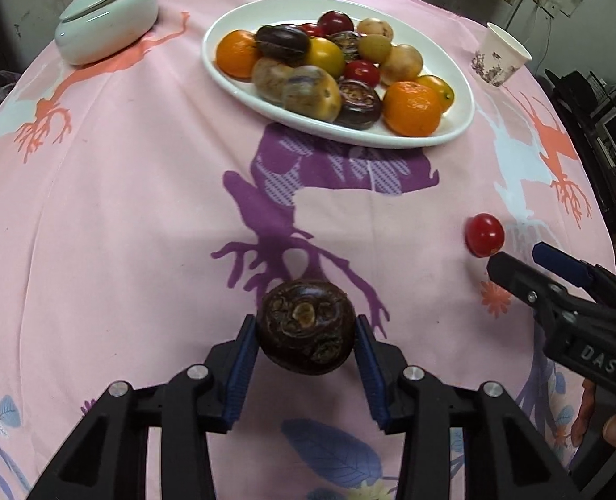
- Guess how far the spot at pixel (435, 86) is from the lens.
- about 17.8 centimeters
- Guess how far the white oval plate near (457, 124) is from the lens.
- about 18.6 centimeters
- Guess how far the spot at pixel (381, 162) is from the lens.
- about 18.7 centimeters
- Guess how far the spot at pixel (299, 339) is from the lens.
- about 10.4 centimeters
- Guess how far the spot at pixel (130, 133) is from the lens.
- about 16.4 centimeters
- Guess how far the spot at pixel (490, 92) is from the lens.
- about 26.1 centimeters
